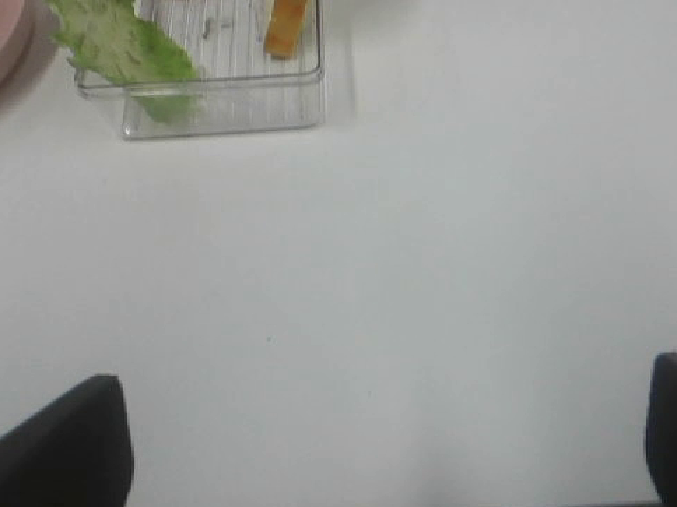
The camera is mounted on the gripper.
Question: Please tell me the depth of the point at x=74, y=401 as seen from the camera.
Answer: about 0.108 meters

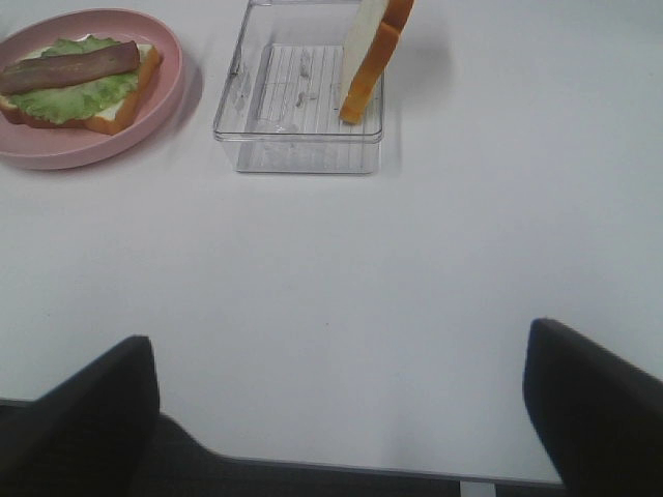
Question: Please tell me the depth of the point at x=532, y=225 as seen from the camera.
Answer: about 0.383 meters

